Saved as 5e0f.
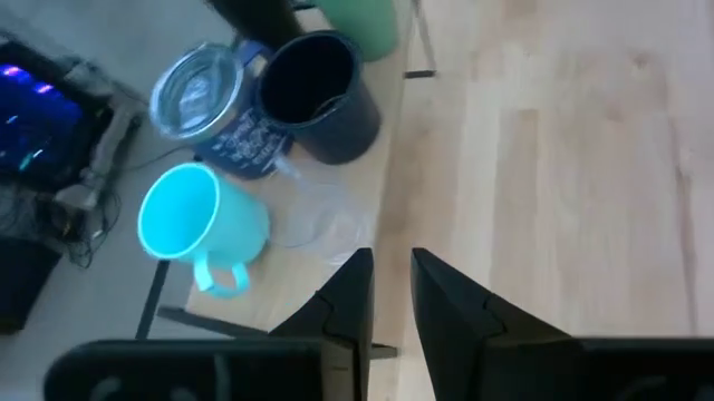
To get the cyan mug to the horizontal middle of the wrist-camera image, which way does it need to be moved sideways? right
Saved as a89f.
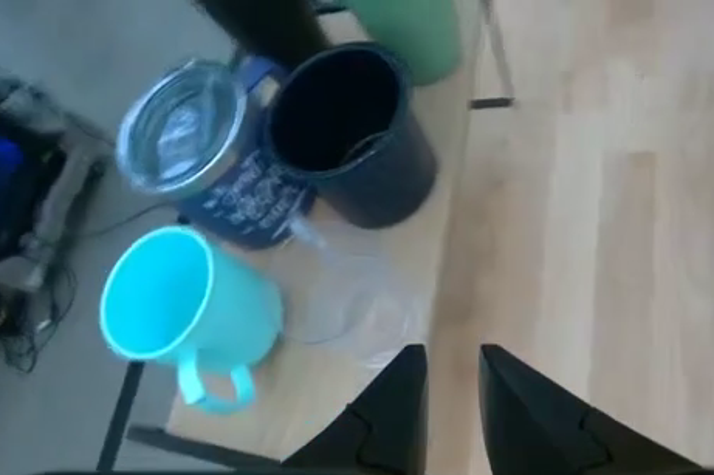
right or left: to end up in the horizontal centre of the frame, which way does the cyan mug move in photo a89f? right
